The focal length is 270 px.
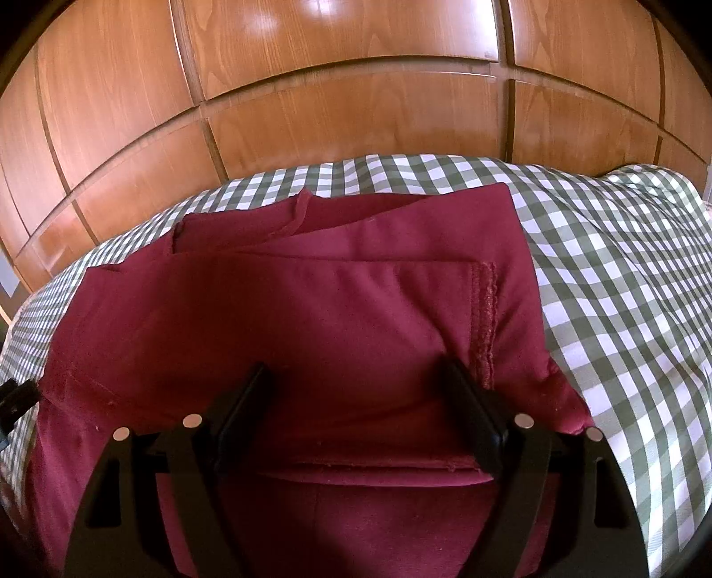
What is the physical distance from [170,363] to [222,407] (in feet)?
0.246

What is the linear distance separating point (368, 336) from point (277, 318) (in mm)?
47

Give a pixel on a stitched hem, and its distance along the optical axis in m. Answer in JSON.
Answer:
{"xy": [485, 320], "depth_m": 0.114}

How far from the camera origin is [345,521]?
0.271ft

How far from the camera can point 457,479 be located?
0.275 ft

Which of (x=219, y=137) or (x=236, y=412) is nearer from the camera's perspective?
(x=236, y=412)

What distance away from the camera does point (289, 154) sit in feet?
1.020

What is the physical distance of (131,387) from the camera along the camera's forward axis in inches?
4.79

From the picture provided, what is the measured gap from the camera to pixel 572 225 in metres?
0.173

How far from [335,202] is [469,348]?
155mm

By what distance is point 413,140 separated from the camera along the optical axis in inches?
11.63

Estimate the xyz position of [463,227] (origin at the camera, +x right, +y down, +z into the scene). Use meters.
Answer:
(0.062, -0.042, 0.145)

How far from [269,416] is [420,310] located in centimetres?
8.2

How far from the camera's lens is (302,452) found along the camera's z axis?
0.097 m

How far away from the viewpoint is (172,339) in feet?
0.445

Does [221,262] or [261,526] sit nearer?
[261,526]

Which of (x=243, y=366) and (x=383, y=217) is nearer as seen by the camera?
(x=243, y=366)

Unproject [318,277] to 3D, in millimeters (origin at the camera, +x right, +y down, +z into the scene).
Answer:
(-18, -12, 139)
